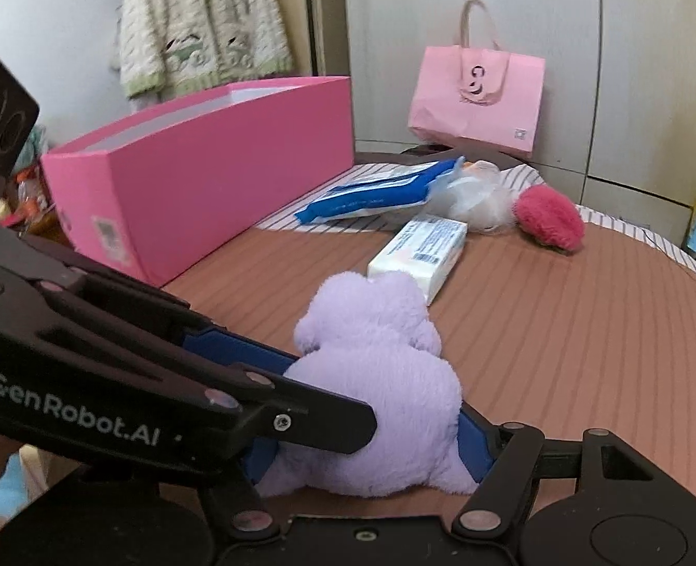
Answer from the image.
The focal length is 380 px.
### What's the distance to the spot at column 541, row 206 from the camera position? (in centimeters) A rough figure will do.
24 cm.

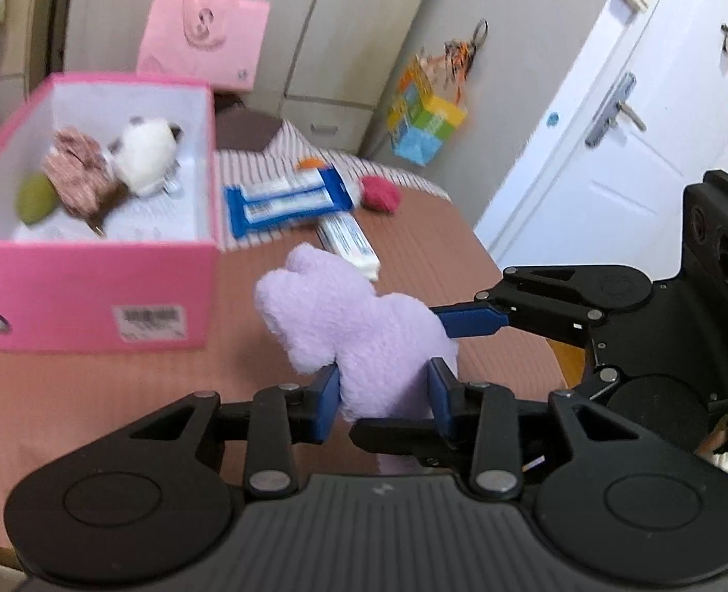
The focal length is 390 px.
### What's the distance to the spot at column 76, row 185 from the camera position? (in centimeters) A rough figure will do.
26 cm.

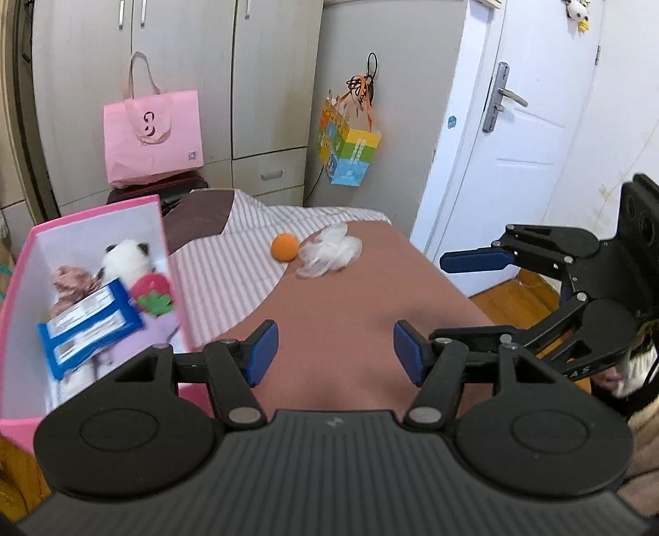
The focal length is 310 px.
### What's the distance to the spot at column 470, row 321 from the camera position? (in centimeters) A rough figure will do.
38 cm.

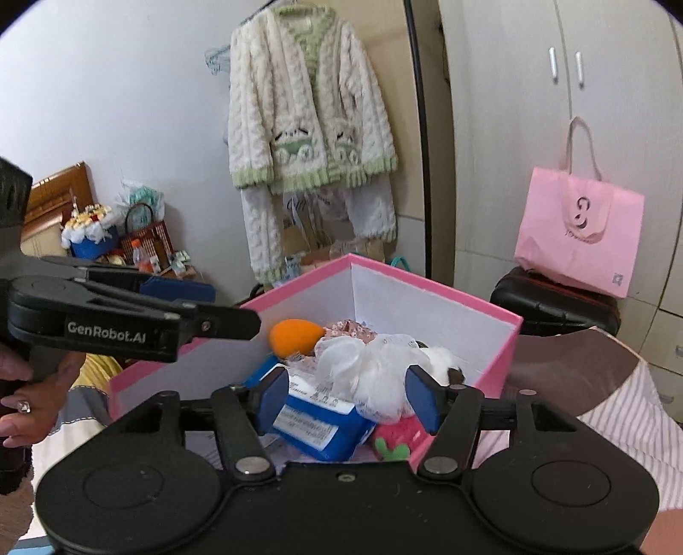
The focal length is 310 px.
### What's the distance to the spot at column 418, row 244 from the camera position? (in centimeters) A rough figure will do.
108 cm.

